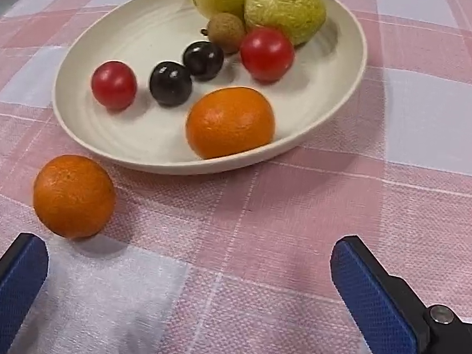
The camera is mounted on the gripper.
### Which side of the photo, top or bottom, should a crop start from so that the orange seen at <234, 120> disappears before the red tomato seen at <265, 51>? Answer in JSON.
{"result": "bottom"}

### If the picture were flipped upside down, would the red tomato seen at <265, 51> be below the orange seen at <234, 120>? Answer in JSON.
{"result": "yes"}

